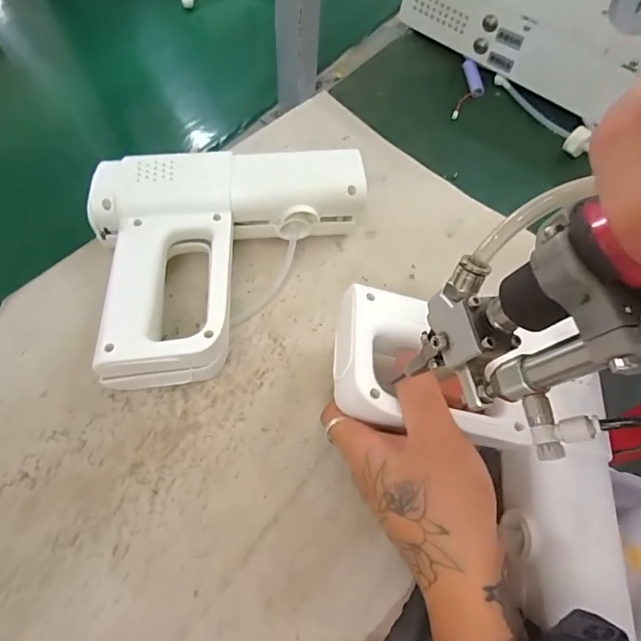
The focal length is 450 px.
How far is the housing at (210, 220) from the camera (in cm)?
35.0
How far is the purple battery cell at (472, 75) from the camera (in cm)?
51.5
